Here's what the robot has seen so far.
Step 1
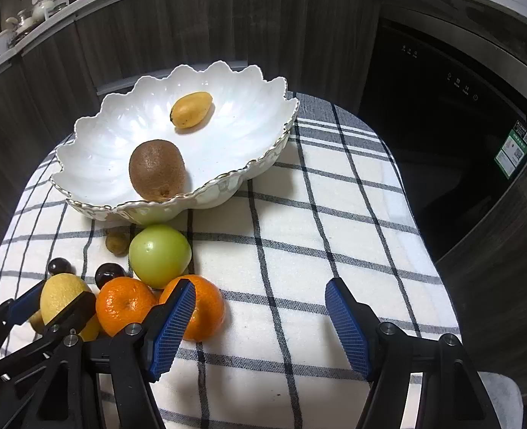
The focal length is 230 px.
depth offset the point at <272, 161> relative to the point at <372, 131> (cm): -12
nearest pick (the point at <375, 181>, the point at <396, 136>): point at <375, 181>
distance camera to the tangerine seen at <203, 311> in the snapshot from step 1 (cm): 13
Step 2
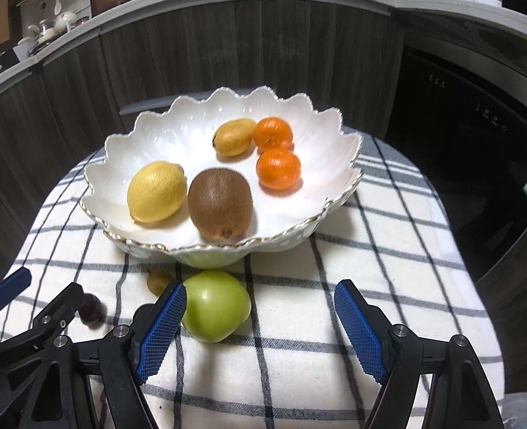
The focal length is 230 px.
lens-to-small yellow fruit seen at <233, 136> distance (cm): 27
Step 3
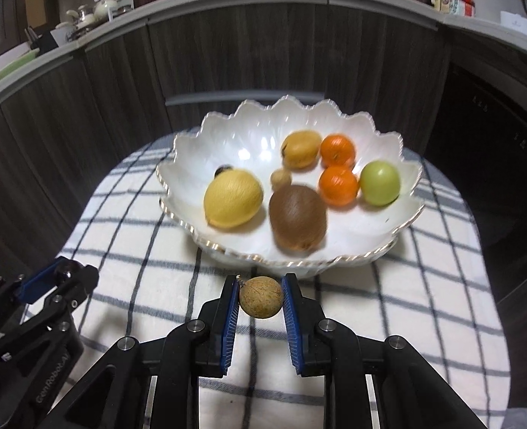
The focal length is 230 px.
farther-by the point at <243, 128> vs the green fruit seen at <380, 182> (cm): 11
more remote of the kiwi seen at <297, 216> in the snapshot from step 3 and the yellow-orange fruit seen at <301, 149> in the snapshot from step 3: yellow-orange fruit
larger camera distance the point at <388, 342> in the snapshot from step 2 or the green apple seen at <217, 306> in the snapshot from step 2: green apple seen at <217, 306> in the snapshot from step 2
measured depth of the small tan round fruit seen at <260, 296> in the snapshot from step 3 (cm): 11
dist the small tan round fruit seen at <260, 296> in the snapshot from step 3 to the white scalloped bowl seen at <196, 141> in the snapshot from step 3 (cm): 24
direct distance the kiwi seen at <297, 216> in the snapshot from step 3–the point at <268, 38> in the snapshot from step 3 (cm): 65
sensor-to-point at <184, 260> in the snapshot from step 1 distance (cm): 16
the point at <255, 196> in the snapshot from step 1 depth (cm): 23
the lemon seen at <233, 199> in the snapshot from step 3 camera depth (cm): 21
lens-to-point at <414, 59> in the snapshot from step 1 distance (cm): 38
